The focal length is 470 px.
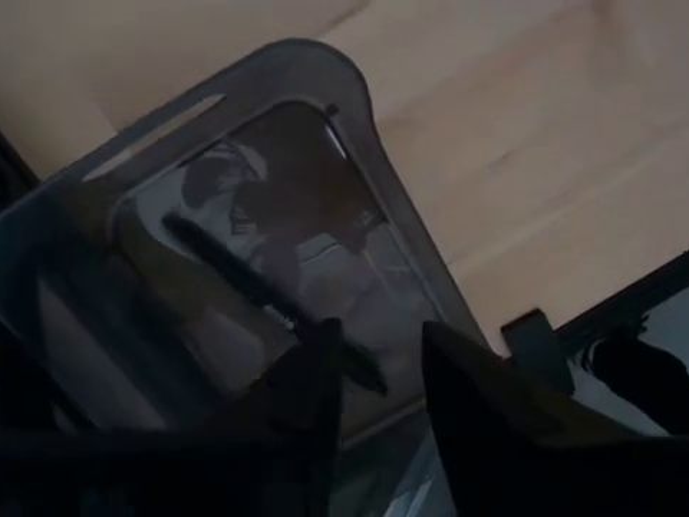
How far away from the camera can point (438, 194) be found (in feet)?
0.804

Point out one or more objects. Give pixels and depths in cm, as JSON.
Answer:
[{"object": "black pen", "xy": [259, 299], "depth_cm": 24.0}]

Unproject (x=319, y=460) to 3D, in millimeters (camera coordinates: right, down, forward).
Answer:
(-4, 31, 71)

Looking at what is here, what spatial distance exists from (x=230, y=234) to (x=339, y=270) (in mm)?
56

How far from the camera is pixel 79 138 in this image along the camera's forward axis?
0.218 m

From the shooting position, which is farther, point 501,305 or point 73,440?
point 501,305

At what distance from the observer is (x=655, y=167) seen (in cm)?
25.5

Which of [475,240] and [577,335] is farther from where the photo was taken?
[577,335]

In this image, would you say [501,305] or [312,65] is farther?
[501,305]

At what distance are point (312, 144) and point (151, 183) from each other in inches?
3.31

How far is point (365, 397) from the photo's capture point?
9.97 inches

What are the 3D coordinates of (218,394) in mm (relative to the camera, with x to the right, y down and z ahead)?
(-68, 74, 251)

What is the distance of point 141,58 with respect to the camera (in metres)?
0.212

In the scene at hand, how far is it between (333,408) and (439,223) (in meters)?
0.178

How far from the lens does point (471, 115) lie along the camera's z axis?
0.236 meters

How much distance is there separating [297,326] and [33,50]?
0.175 meters

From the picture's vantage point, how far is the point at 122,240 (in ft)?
0.740

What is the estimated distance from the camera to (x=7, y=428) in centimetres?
14.0
